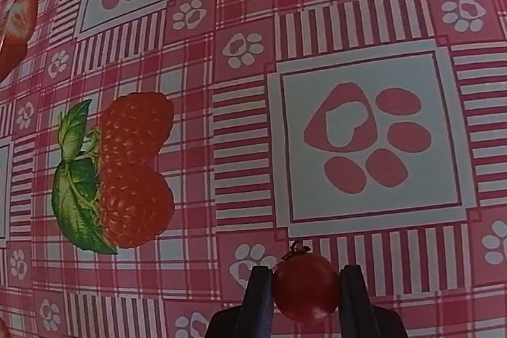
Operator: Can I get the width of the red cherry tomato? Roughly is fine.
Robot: Side to side, the width of the red cherry tomato is about 2 cm.
